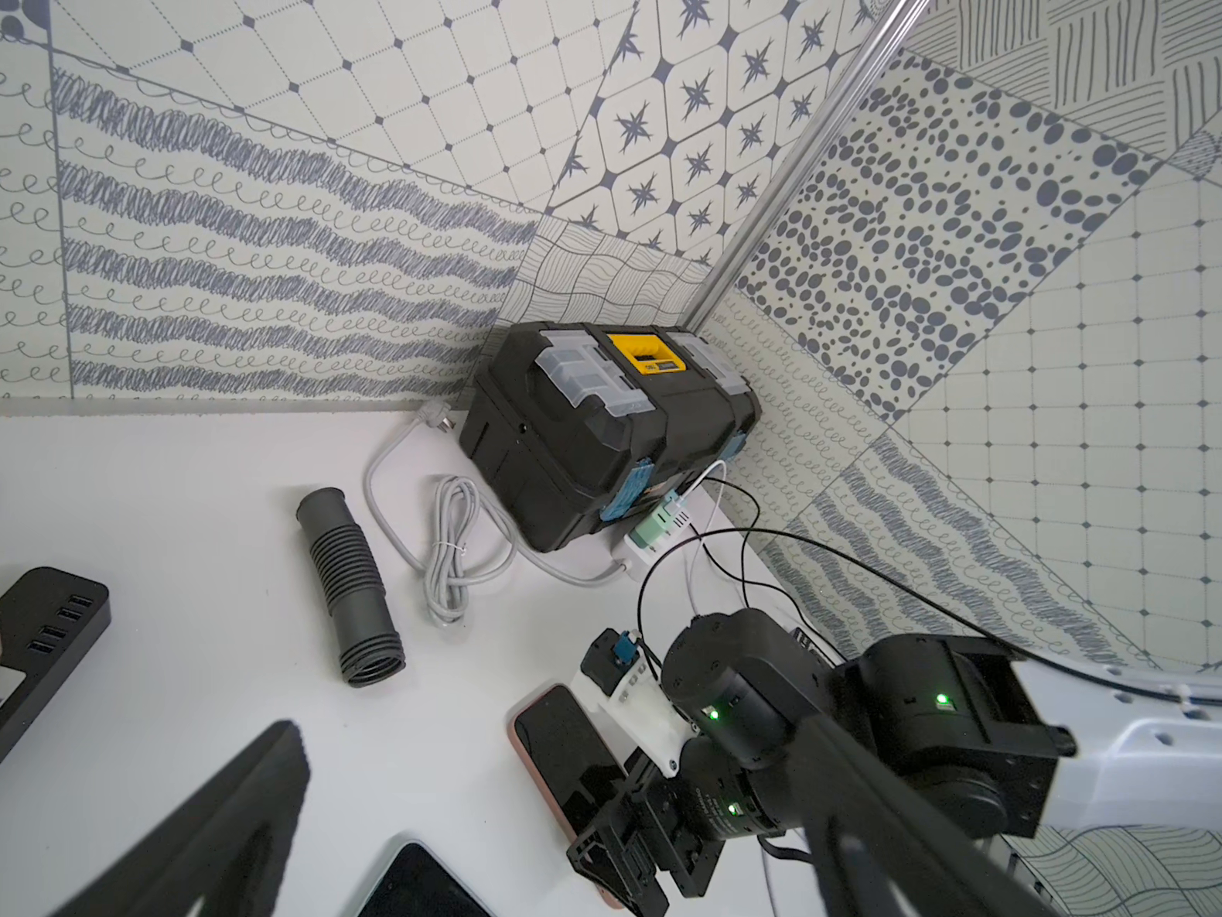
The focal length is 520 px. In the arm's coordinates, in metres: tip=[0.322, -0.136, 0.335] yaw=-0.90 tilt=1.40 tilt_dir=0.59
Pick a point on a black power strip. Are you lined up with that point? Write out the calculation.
Black power strip: pixel (52, 610)
Spot straight below the gripper: below the image
Gap right in the image ≈ -0.205 m
Gap up in the image ≈ 0.158 m
Image right, in the arm's axes = (cos(yaw), sin(yaw)) = (cos(-0.90), sin(-0.90)) = (0.622, -0.783)
Image up, in the arm's axes = (-sin(yaw), cos(yaw)) = (0.783, 0.622)
Move = gap right × image right + gap up × image up = -0.205 × (0.622, -0.783) + 0.158 × (0.783, 0.622) = (-0.004, 0.259) m
Target = tip + move = (0.322, -0.136) + (-0.004, 0.259) = (0.318, 0.123) m
Distance to move = √((-0.004)² + 0.259²) = 0.259 m
Lined up (within 0.02 m)? 0.259 ≥ 0.02, so no
